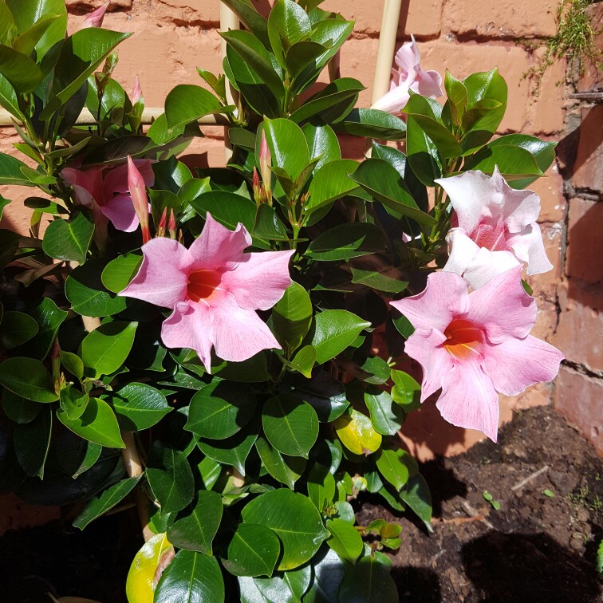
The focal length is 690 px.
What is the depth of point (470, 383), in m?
0.330
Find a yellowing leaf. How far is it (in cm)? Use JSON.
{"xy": [357, 433], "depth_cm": 43.7}
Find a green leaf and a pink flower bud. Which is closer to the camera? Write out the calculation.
Green leaf: pixel (289, 524), depth ≈ 39.9 cm
Pink flower bud: pixel (139, 198), depth ≈ 30.8 cm
Depths: 30.8 < 39.9
Closer: pink flower bud
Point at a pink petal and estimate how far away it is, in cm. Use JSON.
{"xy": [470, 399], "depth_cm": 32.7}
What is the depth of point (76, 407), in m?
0.330
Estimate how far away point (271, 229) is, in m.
0.343
